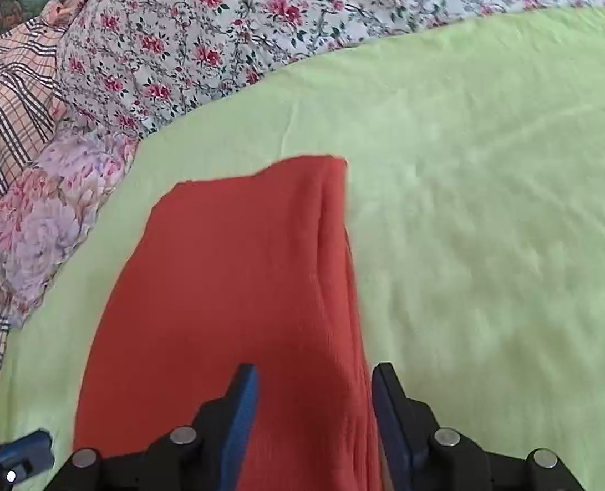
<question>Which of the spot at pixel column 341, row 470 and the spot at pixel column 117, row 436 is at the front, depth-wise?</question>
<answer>spot at pixel column 341, row 470</answer>
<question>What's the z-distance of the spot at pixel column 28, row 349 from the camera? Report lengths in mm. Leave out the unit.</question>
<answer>413</answer>
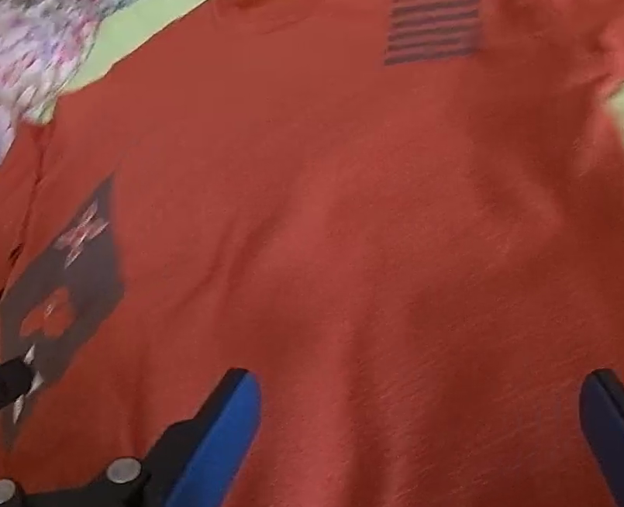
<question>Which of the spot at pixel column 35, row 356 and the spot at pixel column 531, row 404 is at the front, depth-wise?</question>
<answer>spot at pixel column 531, row 404</answer>
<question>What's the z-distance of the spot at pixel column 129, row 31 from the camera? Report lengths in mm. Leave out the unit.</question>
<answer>549</answer>
